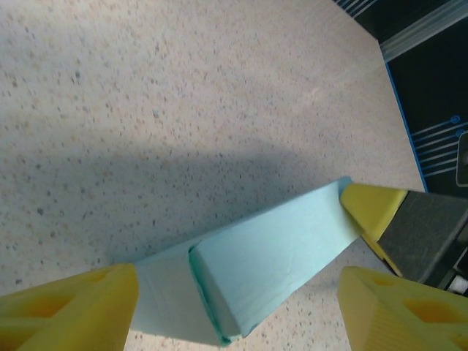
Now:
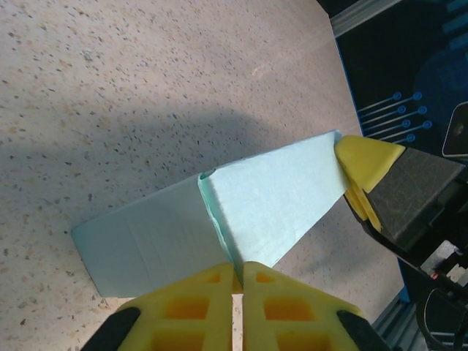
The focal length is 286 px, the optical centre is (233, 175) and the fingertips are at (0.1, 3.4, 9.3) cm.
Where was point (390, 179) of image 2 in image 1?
[398, 224]
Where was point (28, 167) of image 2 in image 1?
[114, 200]
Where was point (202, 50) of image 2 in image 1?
[246, 95]
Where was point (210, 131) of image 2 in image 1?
[252, 166]
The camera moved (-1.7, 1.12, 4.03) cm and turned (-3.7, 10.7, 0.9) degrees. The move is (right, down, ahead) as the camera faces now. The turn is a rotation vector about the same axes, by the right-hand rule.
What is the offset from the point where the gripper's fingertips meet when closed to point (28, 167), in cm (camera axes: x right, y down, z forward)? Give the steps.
In image 1: (114, 200)
Lens distortion: small
With the camera's turn undone = (114, 200) rotated by (3.7, -10.7, -0.9) degrees = (46, 186)
Shift in y = 186 - 167 = 19 px
Pixels from centre = 186 - 175 = 11 px
Depth = (focal length * move down - pixels from centre * move ahead) / shift = (286 * 1.12 - 11 * 4.03) / 19 = (320.32 - 44.33) / 19 = 275.99 / 19 = 14.5 cm
Right of the camera: about -10.6 cm
Down from the camera: about -0.4 cm
Offset = (right, down, depth) - fingertips = (-10.6, -0.4, 14.5) - (0.1, 3.4, 9.3) = (-10.7, -3.8, 5.2) cm
Between the fingers? no
